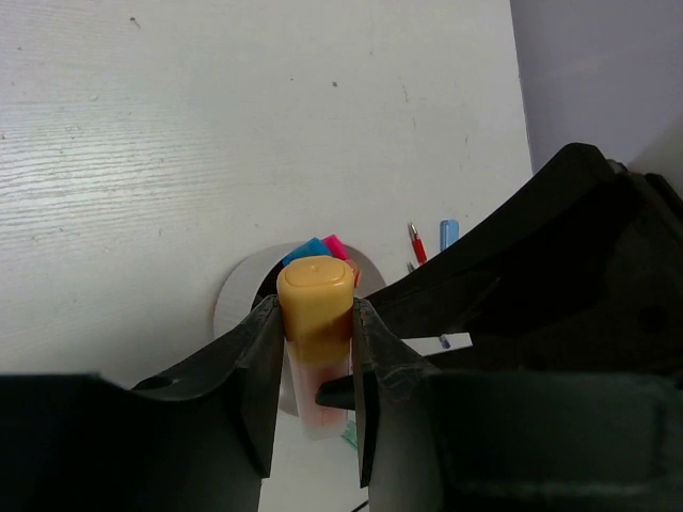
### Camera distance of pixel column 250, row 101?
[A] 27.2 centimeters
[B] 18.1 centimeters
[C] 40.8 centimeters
[C]

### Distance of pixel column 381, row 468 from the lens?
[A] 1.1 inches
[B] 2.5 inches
[B]

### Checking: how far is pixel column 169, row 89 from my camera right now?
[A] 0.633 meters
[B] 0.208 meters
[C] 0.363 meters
[C]

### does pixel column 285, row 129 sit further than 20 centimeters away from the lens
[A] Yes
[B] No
[A]

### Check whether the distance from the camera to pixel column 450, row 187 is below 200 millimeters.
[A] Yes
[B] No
[B]

